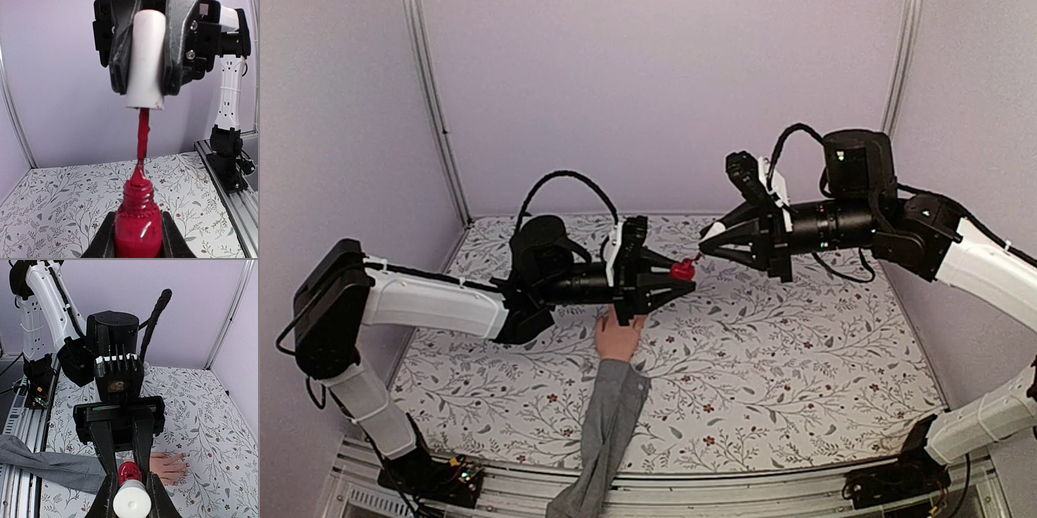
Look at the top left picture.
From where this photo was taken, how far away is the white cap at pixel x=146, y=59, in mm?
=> ~68 millimetres
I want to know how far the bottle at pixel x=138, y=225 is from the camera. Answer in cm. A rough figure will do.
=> ~6 centimetres
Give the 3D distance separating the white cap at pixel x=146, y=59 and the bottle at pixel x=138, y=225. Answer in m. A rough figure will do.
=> ~0.06 metres
